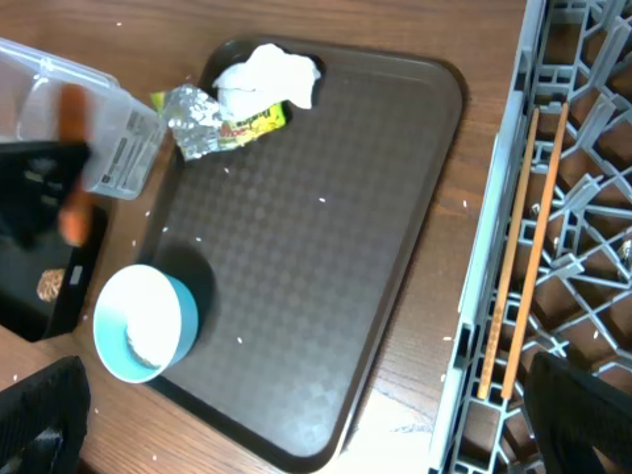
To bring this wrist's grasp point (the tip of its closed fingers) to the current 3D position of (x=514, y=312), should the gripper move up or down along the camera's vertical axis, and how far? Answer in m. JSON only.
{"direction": "down", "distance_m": 0.026}

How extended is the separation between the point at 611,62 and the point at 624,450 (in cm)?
33.9

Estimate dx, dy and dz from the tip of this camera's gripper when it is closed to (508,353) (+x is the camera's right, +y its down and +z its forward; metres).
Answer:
(0.154, 0.058, 0.244)

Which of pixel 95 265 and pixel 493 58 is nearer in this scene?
pixel 493 58

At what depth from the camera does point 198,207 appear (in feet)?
1.604

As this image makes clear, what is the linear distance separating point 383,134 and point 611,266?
22.1cm

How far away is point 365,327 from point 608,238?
0.209 meters

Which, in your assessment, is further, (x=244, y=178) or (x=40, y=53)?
(x=40, y=53)

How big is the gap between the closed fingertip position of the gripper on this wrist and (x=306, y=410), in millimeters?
339

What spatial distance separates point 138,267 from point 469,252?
329mm

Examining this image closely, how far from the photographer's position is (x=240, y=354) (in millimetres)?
442

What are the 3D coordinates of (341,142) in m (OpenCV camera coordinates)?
(0.026, -0.096, 0.434)

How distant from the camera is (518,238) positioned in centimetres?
34.5

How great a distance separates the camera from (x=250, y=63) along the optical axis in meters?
0.468

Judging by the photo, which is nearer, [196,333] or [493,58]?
[493,58]

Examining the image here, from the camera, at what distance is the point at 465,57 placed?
15.86 inches

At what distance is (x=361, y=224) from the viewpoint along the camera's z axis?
1.358 ft

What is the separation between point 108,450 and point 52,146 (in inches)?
14.22

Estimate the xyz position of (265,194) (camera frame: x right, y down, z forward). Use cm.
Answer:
(-5.5, -4.6, 45.8)

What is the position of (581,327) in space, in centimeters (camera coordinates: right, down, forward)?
(20.5, 7.0, 33.1)

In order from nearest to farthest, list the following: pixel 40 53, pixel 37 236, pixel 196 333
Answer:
pixel 37 236, pixel 196 333, pixel 40 53

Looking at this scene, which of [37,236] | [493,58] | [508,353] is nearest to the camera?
[37,236]

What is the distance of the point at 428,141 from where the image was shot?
402 mm

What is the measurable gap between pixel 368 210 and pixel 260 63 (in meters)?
0.203

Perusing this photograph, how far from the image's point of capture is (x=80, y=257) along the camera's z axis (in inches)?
20.34

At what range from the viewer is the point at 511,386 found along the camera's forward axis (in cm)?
9.4

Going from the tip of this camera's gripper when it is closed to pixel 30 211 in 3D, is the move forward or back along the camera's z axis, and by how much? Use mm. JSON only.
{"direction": "forward", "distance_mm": 204}
